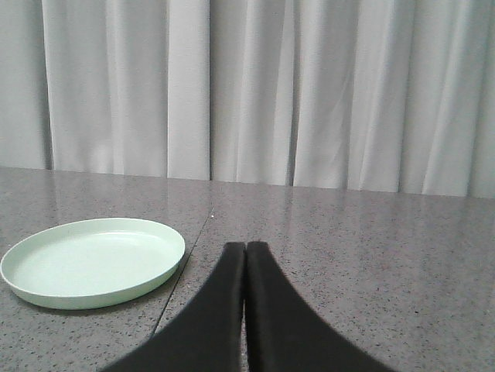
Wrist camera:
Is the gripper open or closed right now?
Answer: The gripper looks closed, with its dark tips together in a point.
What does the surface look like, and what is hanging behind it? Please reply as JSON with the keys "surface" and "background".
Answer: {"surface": "dark grey and speckled", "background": "white curtain-like folds"}
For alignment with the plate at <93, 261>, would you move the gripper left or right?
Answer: left
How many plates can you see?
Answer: Just one
